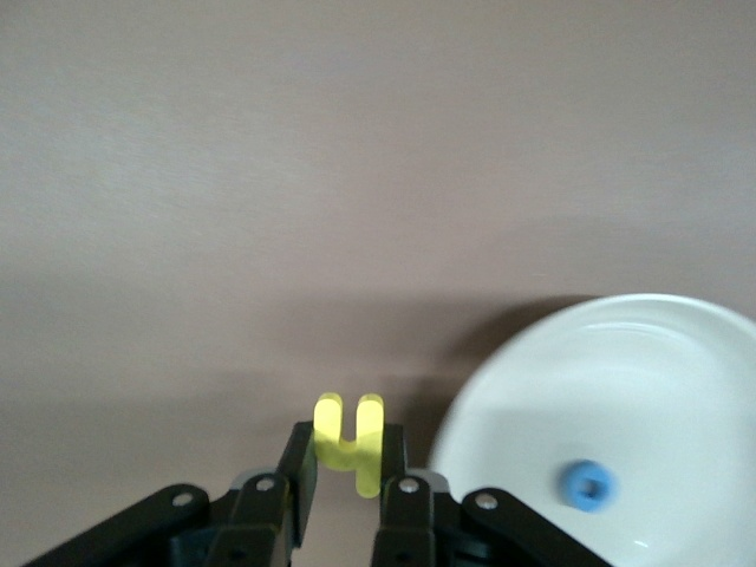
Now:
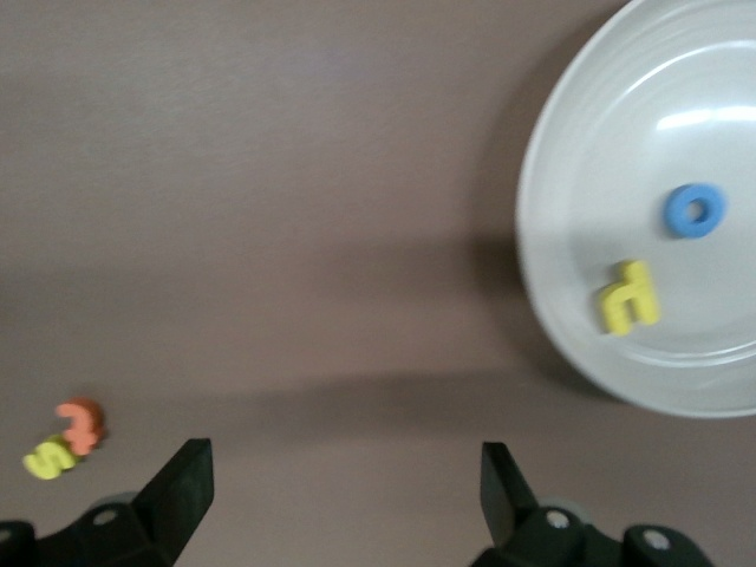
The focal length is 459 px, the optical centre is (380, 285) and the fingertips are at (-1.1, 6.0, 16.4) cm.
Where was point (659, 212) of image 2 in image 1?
[558, 476]
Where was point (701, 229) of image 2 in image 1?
[589, 506]
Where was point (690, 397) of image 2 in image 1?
out of view
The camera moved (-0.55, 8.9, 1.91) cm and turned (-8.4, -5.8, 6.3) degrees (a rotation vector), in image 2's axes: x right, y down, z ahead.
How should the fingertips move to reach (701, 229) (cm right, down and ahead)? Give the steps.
In image 1: (589, 506)
Lens distortion: small
Without the rotation = (589, 506) rotated by (8.4, 5.8, -6.3) degrees = (654, 411)
Disparity in y = 411 − 229 = 182 px
Pixels from centre = 411 − 285 = 126 px
Depth = (focal length × move down − pixels from centre × move ahead) ÷ disparity = (459 × 8.9 − 126 × 1.91) ÷ 182 = (4085.1 − 240.66) ÷ 182 = 3844.44 ÷ 182 = 21.1 cm
Right of the camera ≈ 14.9 cm
Down from the camera ≈ -2.6 cm
Offset = (right, down, depth) − fingertips = (14.9, -2.6, 21.1) − (-1.1, 6.0, 16.4) = (16.0, -8.6, 4.7) cm
Between the fingers? no
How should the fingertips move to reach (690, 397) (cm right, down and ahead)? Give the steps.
In image 1: out of view, so can't triangulate
Depth ≈ 22.3 cm
Right of the camera ≈ 15.2 cm
Down from the camera ≈ 5.5 cm
Offset = (right, down, depth) − fingertips = (15.2, 5.5, 22.3) − (-1.1, 6.0, 16.4) = (16.3, -0.5, 5.9) cm
Between the fingers? no
